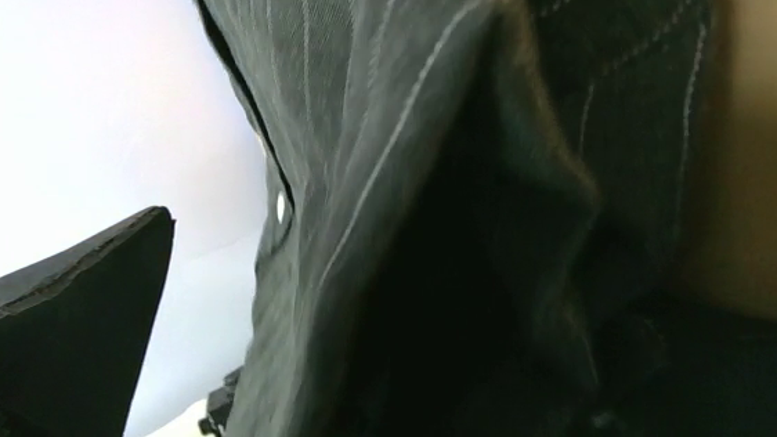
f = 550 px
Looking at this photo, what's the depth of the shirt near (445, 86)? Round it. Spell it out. six centimetres
